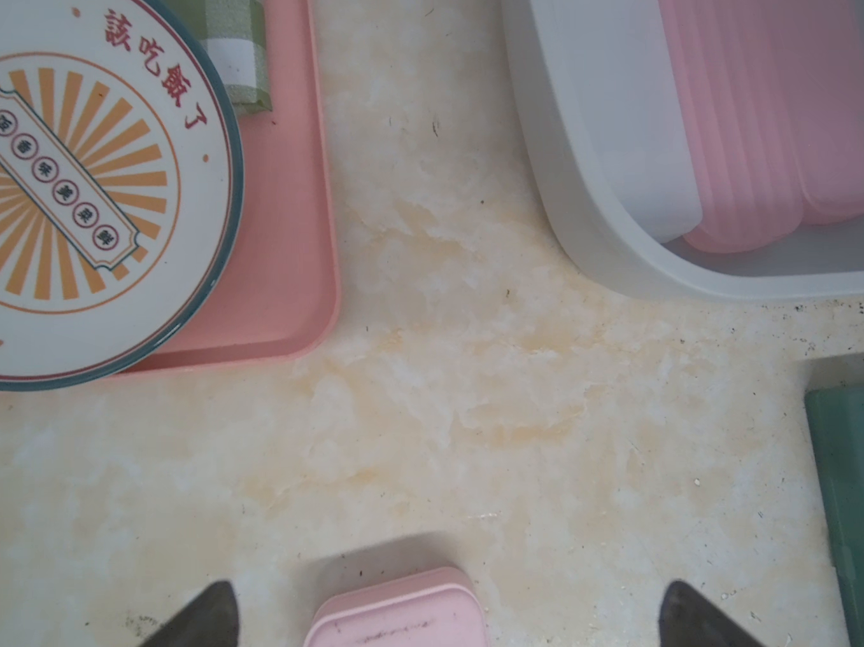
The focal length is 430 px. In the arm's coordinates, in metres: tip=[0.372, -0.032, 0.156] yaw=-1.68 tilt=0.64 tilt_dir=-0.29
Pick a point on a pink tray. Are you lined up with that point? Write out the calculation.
Pink tray: at (270, 309)
Where the gripper would land, going straight down: (399, 490)
Error right in the picture ~ -0.073 m
Error up in the picture ~ 0.095 m
Picture right, in the arm's axes = (cos(yaw), sin(yaw)) = (cos(-1.68), sin(-1.68)) = (-0.109, -0.994)
Picture up, in the arm's axes = (-sin(yaw), cos(yaw)) = (0.994, -0.109)
Move = error right * picture right + error up * picture up = -0.073 * (-0.109, -0.994) + 0.095 * (0.994, -0.109) = (0.102, 0.062) m
Goal = tip + move = (0.372, -0.032) + (0.102, 0.062) = (0.474, 0.030) m
Length of the move = sqrt(0.102**2 + 0.062**2) = 0.119 m
Lined up (within 0.02 m)? 0.119 >= 0.02, so no
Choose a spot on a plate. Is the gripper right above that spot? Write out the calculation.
Plate: at (28, 150)
Where the gripper would land, going straight down: (399, 490)
Error right in the picture ~ -0.192 m
Error up in the picture ~ 0.166 m
Picture right, in the arm's axes = (cos(yaw), sin(yaw)) = (cos(-1.68), sin(-1.68)) = (-0.109, -0.994)
Picture up, in the arm's axes = (-sin(yaw), cos(yaw)) = (0.994, -0.109)
Move = error right * picture right + error up * picture up = -0.192 * (-0.109, -0.994) + 0.166 * (0.994, -0.109) = (0.186, 0.173) m
Goal = tip + move = (0.372, -0.032) + (0.186, 0.173) = (0.558, 0.141) m
Length of the move = sqrt(0.186**2 + 0.173**2) = 0.254 m
Lined up (within 0.02 m)? 0.254 >= 0.02, so no
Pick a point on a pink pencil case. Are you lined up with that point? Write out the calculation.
Pink pencil case: at (771, 65)
Where the gripper would land, going straight down: (399, 490)
Error right in the picture ~ 0.235 m
Error up in the picture ~ 0.246 m
Picture right, in the arm's axes = (cos(yaw), sin(yaw)) = (cos(-1.68), sin(-1.68)) = (-0.109, -0.994)
Picture up, in the arm's axes = (-sin(yaw), cos(yaw)) = (0.994, -0.109)
Move = error right * picture right + error up * picture up = 0.235 * (-0.109, -0.994) + 0.246 * (0.994, -0.109) = (0.219, -0.260) m
Goal = tip + move = (0.372, -0.032) + (0.219, -0.260) = (0.591, -0.292) m
Length of the move = sqrt(0.219**2 + (-0.260)**2) = 0.340 m
Lined up (within 0.02 m)? 0.340 >= 0.02, so no
